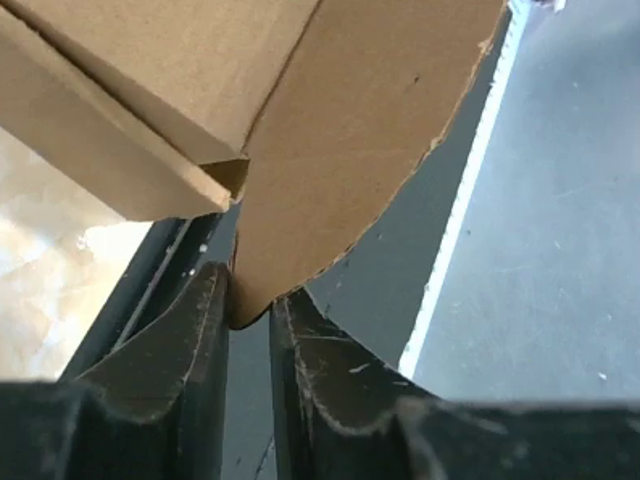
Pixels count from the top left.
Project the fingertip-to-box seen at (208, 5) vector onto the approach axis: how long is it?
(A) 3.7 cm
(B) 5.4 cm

B

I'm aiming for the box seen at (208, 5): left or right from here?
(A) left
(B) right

A

